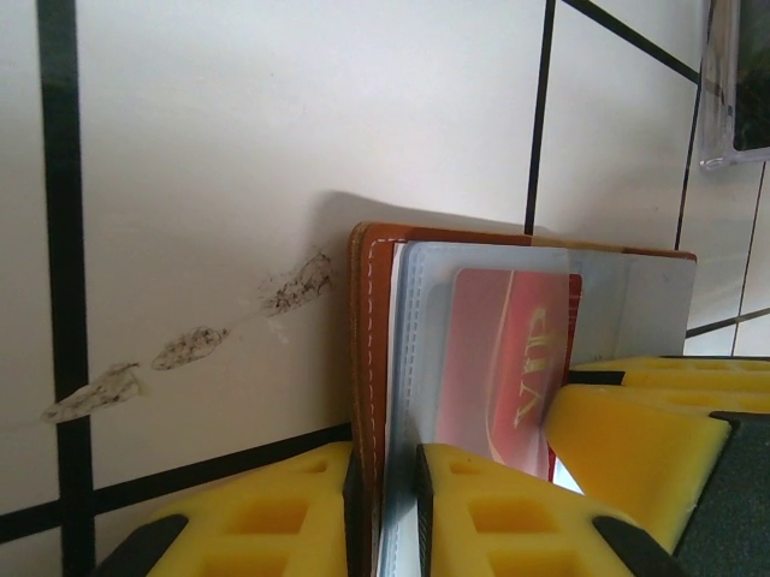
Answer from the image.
1. For the fingers to point straight at the red VIP card, how much horizontal and vertical travel is needed? Report lengths in centimeters.
Right by 2.8 cm, up by 1.8 cm
2. Camera distance of the red VIP card? Report lengths in centimeters.
10.9 cm
